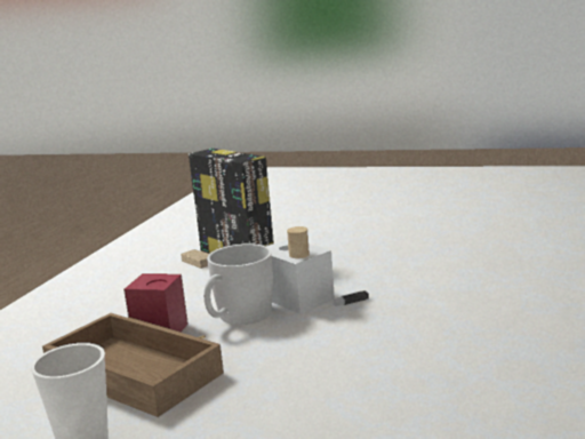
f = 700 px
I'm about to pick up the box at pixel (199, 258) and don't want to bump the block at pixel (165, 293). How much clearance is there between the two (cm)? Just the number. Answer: 21.2
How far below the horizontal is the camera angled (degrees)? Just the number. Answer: 17
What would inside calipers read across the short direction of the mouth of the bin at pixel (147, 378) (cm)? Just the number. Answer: 9.8
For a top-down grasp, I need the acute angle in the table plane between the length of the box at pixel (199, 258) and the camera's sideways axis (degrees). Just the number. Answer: 48
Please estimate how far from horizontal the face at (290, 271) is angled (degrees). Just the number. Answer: 90
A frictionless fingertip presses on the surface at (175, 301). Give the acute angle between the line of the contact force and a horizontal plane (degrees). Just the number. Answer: 0
